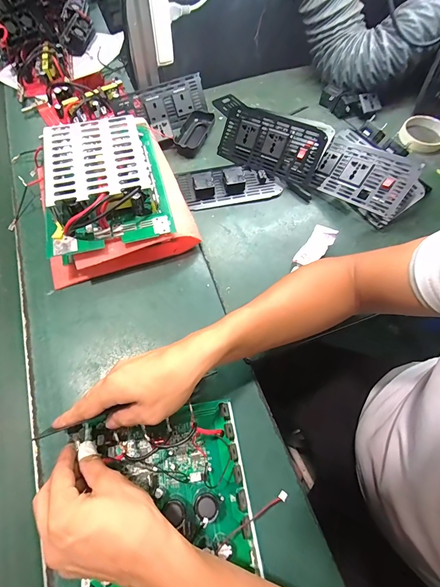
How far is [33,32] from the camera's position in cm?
63.2

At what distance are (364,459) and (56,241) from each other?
541 millimetres

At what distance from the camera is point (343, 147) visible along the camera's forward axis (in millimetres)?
515

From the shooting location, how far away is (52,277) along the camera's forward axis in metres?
0.442

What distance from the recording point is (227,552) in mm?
298

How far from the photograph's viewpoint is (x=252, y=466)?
1.185 ft

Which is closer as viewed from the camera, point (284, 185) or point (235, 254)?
point (235, 254)

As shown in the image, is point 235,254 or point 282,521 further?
point 235,254

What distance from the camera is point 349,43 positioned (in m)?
0.562

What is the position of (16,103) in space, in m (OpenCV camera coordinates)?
(-0.453, -0.421, 0.612)

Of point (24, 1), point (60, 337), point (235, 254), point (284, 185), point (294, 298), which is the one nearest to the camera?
point (294, 298)

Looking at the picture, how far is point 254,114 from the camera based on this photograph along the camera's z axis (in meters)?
0.521

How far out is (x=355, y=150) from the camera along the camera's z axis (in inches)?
19.88

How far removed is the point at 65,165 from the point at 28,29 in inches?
20.47

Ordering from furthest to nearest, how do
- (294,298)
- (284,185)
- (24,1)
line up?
(24,1) > (284,185) > (294,298)

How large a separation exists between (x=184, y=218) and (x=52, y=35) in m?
0.660

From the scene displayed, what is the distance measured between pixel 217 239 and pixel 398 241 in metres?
0.298

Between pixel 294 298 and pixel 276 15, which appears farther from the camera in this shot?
pixel 276 15

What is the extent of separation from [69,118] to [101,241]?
0.366 meters

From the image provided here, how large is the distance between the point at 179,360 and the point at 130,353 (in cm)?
16.1

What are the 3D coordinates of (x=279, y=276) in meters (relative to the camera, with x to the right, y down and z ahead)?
(0.090, -0.027, 0.466)

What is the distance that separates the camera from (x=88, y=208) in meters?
0.392

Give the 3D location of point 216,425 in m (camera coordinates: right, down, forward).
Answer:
(-0.006, 0.164, 0.373)
